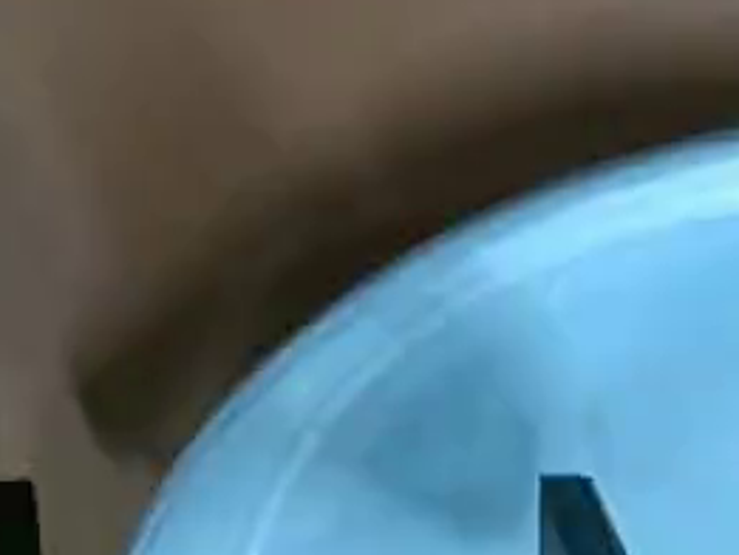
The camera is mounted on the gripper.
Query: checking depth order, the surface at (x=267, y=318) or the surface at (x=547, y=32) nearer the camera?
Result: I'd say the surface at (x=547, y=32).
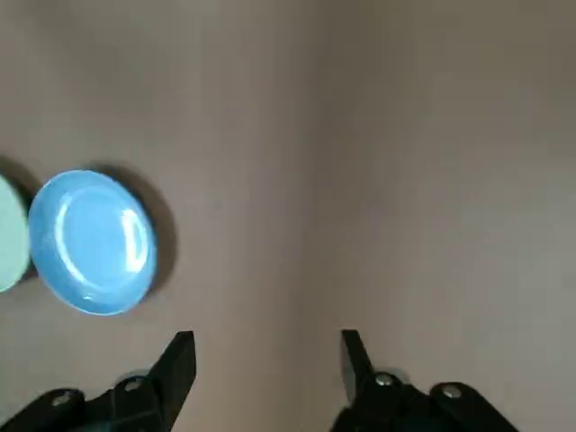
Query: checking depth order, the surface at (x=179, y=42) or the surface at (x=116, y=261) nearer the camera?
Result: I'd say the surface at (x=179, y=42).
